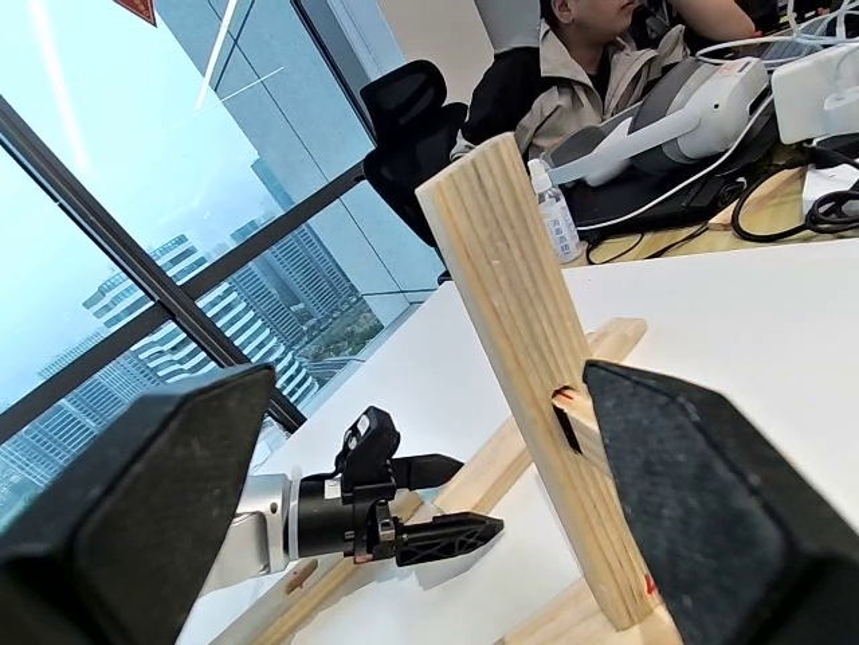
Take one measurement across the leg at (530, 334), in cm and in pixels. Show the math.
Physical span ≈ 22.0 cm
Opposite edges: (463, 161), (642, 619)
Span in the image = √((642 − 463)² + (619 − 161)²) = 492 px
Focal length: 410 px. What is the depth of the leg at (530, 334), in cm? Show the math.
Distance = focal length × physical span ÷ span in the image = 410 × 22.0 ÷ 492 = 18.3 cm
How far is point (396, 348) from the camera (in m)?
0.642
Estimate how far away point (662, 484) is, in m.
0.067
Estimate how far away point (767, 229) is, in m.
0.401
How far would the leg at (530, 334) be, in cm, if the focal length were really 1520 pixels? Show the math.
Distance = focal length × physical span ÷ span in the image = 1520 × 22.0 ÷ 492 = 68.0 cm
